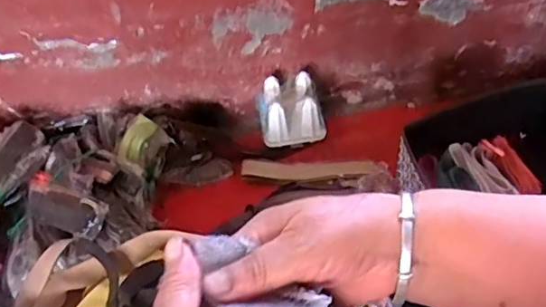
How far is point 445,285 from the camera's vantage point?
30.2 cm

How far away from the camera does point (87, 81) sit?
1.10 meters

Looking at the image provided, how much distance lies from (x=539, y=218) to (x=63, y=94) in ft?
3.28

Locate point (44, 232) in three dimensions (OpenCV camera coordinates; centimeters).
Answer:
(-36.4, 12.6, 89.7)

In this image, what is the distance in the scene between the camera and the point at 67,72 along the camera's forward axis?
107.8cm

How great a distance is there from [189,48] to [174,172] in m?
0.24

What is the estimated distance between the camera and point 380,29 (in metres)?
1.07

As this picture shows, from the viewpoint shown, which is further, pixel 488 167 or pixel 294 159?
pixel 294 159

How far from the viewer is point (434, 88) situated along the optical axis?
1186mm

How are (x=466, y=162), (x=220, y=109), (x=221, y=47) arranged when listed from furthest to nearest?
(x=220, y=109) > (x=221, y=47) > (x=466, y=162)

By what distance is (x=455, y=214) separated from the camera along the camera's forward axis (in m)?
0.30

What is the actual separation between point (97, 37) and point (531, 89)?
76.3 cm

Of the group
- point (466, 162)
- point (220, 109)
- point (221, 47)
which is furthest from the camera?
point (220, 109)

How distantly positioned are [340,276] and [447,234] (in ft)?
0.21

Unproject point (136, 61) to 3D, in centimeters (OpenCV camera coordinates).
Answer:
(-26.0, -17.5, 107.0)

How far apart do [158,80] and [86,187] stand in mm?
293

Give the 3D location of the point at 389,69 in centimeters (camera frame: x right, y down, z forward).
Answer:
(24.2, -17.5, 114.9)

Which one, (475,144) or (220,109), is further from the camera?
(220,109)

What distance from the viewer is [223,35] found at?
3.431 feet

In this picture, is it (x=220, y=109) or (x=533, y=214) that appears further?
(x=220, y=109)

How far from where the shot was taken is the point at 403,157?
2.863 feet

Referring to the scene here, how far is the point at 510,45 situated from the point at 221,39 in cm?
60.4

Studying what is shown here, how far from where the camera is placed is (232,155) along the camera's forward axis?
1.12 meters
